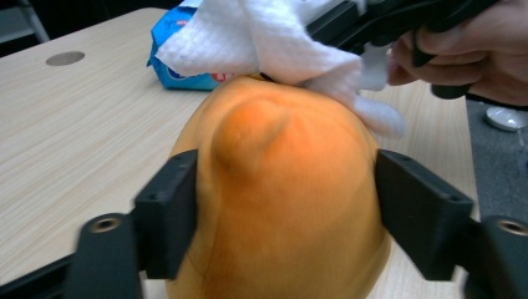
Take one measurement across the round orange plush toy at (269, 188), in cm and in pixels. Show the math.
True span: about 5.5 cm
Edge pixels: (197, 188), (374, 188)
Apparent span = 374 - 197 = 177 px
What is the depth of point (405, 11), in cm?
10.7
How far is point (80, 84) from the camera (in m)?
0.334
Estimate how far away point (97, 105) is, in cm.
30.0
